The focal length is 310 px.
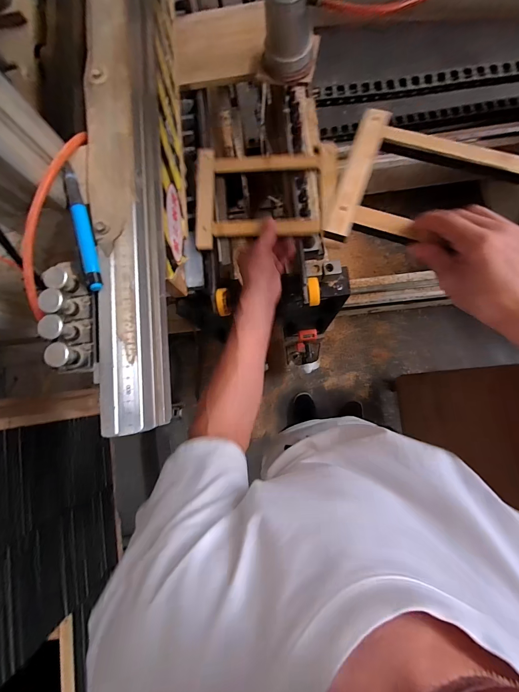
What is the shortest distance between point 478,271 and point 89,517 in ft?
2.885

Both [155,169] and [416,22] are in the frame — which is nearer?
[155,169]

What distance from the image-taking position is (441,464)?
319mm

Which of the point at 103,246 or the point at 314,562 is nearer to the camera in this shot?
the point at 314,562

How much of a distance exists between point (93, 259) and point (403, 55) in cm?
247.4

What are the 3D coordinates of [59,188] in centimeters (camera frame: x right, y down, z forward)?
(-17.9, -14.1, 28.0)

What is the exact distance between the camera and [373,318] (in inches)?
60.71

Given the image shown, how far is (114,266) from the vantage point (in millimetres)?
281

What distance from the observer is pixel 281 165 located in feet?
1.780

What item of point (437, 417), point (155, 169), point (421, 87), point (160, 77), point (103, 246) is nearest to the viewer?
point (103, 246)

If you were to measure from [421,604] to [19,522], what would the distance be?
2.184ft

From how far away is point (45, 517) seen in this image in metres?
0.606

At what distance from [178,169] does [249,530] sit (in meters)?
0.466

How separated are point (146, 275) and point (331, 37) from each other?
212.3cm

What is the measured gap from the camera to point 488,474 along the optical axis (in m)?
0.795

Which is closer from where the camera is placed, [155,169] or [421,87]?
[155,169]

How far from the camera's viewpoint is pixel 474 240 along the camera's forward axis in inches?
11.19

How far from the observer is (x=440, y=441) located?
3.323 ft

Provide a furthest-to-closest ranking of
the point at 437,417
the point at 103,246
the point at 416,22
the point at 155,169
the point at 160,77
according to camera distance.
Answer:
the point at 416,22 → the point at 437,417 → the point at 160,77 → the point at 155,169 → the point at 103,246

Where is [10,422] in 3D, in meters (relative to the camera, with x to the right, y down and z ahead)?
(-0.446, 0.137, 0.560)

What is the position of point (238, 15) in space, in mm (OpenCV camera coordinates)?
(-43, -664, 628)

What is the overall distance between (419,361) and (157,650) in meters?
1.588

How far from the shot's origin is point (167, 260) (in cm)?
37.2
